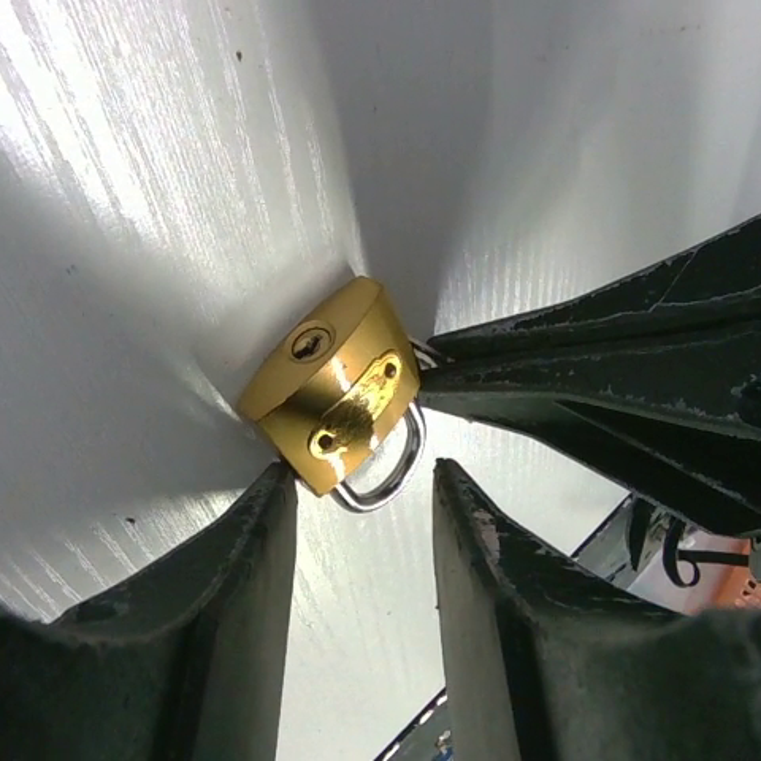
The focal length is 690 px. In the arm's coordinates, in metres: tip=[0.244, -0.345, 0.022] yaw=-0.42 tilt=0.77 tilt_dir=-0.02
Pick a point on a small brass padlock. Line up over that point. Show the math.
Small brass padlock: at (330, 392)
Going straight down, the gripper lands at: (363, 468)
Offset right in the image ≈ -0.007 m
Offset up in the image ≈ 0.024 m
Image right, in the arm's axes = (cos(yaw), sin(yaw)) = (cos(-0.42), sin(-0.42)) = (0.913, -0.408)
Image up, in the arm's axes = (-sin(yaw), cos(yaw)) = (0.408, 0.913)
Move = offset right × image right + offset up × image up = -0.007 × (0.913, -0.408) + 0.024 × (0.408, 0.913) = (0.003, 0.025) m
New position = tip + move = (0.244, -0.345) + (0.003, 0.025) = (0.247, -0.320) m
Distance to move = √(0.003² + 0.025²) = 0.025 m
Lined up before moving (within 0.02 m)? 0.025 ≥ 0.02, so no
